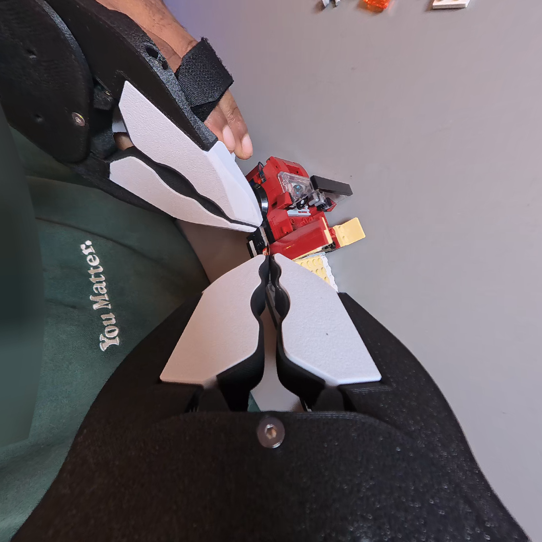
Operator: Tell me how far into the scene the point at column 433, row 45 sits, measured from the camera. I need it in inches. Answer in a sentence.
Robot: The estimated depth of the point at column 433, row 45 from the camera is 5.0 inches.
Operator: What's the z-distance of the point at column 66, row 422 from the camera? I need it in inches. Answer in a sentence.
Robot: The z-distance from the camera to the point at column 66, row 422 is 7.1 inches.
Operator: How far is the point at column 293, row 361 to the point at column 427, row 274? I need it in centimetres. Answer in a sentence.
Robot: The point at column 427, row 274 lies at a distance from the point at column 293, row 361 of about 12.7 centimetres.
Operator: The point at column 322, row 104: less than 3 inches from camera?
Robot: No
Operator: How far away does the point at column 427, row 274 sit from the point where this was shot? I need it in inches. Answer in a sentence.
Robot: Relative to the camera, the point at column 427, row 274 sits at a depth of 5.9 inches.
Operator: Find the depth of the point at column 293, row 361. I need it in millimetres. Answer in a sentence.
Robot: In camera coordinates, the point at column 293, row 361 has a depth of 69 millimetres.
